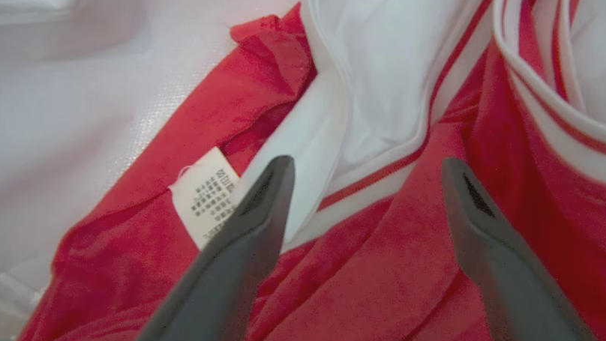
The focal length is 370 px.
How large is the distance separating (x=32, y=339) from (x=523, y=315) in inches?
5.71

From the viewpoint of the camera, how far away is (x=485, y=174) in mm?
110

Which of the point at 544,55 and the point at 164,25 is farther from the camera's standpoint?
the point at 164,25

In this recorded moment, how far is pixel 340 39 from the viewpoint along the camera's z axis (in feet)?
0.455

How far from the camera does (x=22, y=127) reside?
12.3 cm

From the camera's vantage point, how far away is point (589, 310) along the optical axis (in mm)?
101

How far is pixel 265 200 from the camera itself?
0.089m

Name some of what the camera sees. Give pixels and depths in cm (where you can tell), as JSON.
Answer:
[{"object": "care label", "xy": [207, 189], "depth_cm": 14.4}, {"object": "striped band", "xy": [598, 142]}]

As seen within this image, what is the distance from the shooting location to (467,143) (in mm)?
115

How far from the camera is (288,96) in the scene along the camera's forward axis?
0.468 feet

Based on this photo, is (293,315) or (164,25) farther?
(164,25)

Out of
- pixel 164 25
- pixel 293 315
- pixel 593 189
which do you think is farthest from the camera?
pixel 164 25

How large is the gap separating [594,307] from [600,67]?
8.3cm

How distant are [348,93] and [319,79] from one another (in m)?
0.015

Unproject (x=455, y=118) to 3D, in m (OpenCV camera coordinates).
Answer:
(0.054, -0.018, 0.122)

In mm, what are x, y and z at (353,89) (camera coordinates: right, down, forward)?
(19, -30, 132)

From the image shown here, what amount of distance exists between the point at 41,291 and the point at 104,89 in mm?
77

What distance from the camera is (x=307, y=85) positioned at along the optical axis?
14.2cm
